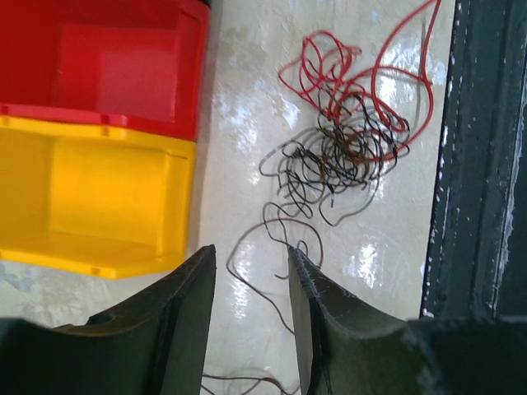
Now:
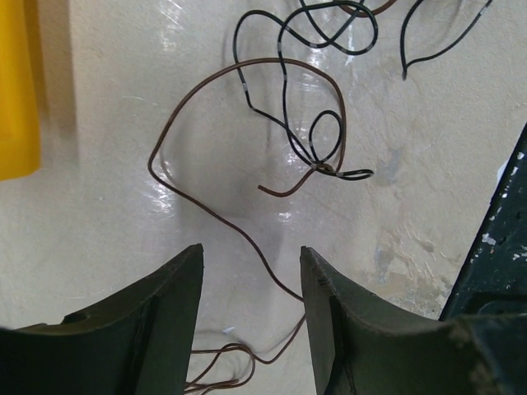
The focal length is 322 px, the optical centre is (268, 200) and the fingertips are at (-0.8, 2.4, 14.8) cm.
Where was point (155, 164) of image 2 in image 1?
[229, 266]
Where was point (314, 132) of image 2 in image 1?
[306, 249]
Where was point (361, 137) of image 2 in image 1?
[331, 251]
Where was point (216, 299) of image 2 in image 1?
[258, 345]
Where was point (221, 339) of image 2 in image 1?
[261, 373]
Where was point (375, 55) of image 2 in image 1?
[331, 212]
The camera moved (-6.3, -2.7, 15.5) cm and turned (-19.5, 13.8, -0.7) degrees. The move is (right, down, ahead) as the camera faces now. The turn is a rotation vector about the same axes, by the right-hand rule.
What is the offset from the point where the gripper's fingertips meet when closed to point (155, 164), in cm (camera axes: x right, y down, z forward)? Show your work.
In image 1: (229, 266)
Lens distortion: small
With the camera's turn undone = (229, 266) rotated by (19.5, -13.8, 0.7) degrees = (146, 154)
Shift in y = 154 - 164 = -10 px
Pixels from centre = 154 - 200 = -46 px
Depth = (focal length × move down - pixels from centre × move ahead) / shift = (322 × (-2.7) - (-46) × 15.5) / (-10) = (-869.4 - (-713)) / (-10) = -156.4 / (-10) = 15.6 cm
Right of the camera = (x - centre x) × depth / focal length = (155 - 268) × 15.6 / 322 = -5.5 cm
Down from the camera = (y - centre y) × depth / focal length = (164 - 200) × 15.6 / 322 = -1.7 cm
Offset = (right, down, depth) - fingertips = (-5.5, -1.7, 15.6) - (-0.8, 2.4, 14.8) = (-4.7, -4.1, 0.8) cm
Is that point where the fingertips would close? no
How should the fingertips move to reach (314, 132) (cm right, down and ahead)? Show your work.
In image 1: (306, 249)
Lens distortion: small
With the camera's turn undone = (306, 249) rotated by (19.5, -13.8, 0.7) degrees = (227, 138)
Shift in x = 227 - 314 = -87 px
Pixels from centre = 227 - 268 = -41 px
Depth = (focal length × move right - pixels from centre × move ahead) / shift = (322 × (-6.3) - (-41) × 15.5) / (-87) = (-2028.6 - (-635.5)) / (-87) = -1393.1 / (-87) = 16.0 cm
Right of the camera = (x - centre x) × depth / focal length = (314 - 268) × 16.0 / 322 = 2.3 cm
Down from the camera = (y - centre y) × depth / focal length = (132 - 200) × 16.0 / 322 = -3.4 cm
Offset = (right, down, depth) - fingertips = (2.3, -3.4, 16.0) - (-0.8, 2.4, 14.8) = (3.1, -5.8, 1.2) cm
Is that point where the fingertips would close? no
